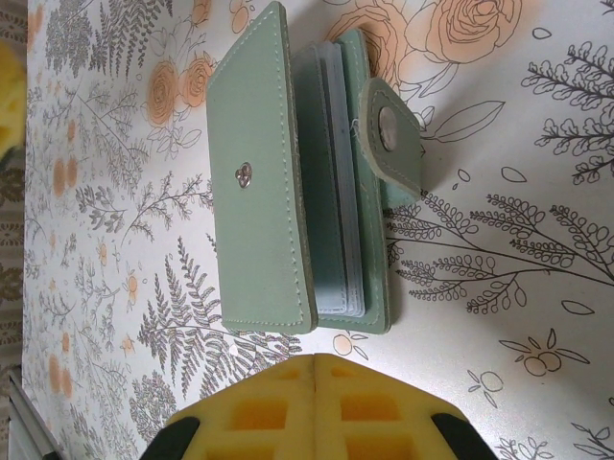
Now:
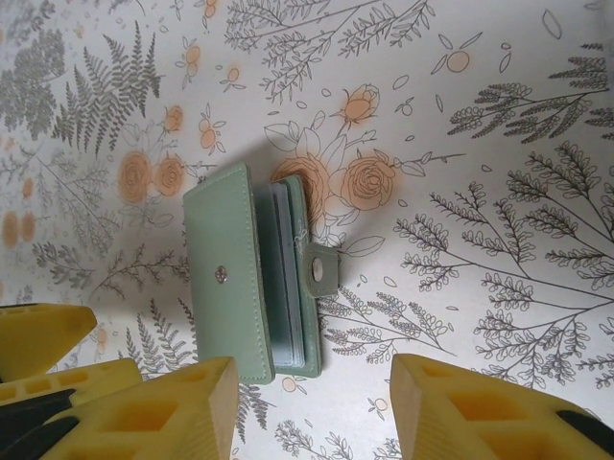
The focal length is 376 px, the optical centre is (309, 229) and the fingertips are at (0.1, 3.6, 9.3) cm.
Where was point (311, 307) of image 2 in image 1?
[376, 223]
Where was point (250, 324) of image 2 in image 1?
[282, 240]
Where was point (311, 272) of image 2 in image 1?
[377, 130]
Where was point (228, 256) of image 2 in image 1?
[254, 146]
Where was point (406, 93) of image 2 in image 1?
out of view
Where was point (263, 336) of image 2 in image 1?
[300, 259]
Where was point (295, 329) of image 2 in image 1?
[352, 258]
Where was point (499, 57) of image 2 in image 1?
out of view
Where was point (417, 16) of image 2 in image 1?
out of view
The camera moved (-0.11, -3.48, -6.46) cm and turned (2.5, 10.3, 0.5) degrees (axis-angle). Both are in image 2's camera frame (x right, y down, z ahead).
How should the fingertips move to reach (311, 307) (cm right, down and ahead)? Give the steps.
In image 1: (376, 223)
Lens distortion: small
With the camera's turn undone = (376, 223) rotated by (-2.5, -10.3, -0.5) degrees = (308, 239)
Disparity in y = 239 − 307 = -68 px
Pixels from centre = 239 − 229 = 10 px
Depth = (focal length × move down − pixels from centre × move ahead) / disparity = (376 × (-3.48) − 10 × (-6.46)) / (-68) = (-1308.48 − (-64.6)) / (-68) = -1243.88 / (-68) = 18.3 cm
Right of the camera = (x − centre x) × depth / focal length = (311 − 309) × 18.3 / 376 = 0.1 cm
Down from the camera = (y − centre y) × depth / focal length = (307 − 229) × 18.3 / 376 = 3.8 cm
From the fingertips = (right, down, depth) − fingertips = (0.1, 3.8, 18.3) − (0.1, 3.6, 9.3) = (0.0, 0.2, 9.0) cm
Would closing now pinch that exact spot? no
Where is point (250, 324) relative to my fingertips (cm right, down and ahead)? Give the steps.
In image 1: (282, 240)
Lens distortion: small
With the camera's turn undone = (282, 240) rotated by (-2.5, -10.3, -0.5) degrees = (212, 258)
Disparity in y = 258 − 324 = -66 px
Pixels from centre = 258 − 229 = 29 px
Depth = (focal length × move down − pixels from centre × move ahead) / disparity = (376 × (-3.48) − 29 × (-6.46)) / (-66) = (-1308.48 − (-187.34)) / (-66) = -1121.14 / (-66) = 17.0 cm
Right of the camera = (x − centre x) × depth / focal length = (250 − 309) × 17.0 / 376 = -2.7 cm
Down from the camera = (y − centre y) × depth / focal length = (324 − 229) × 17.0 / 376 = 4.3 cm
From the fingertips = (right, down, depth) − fingertips = (-2.7, 4.3, 17.0) − (0.1, 3.6, 9.3) = (-2.8, 0.7, 7.7) cm
Would closing now pinch that exact spot? no
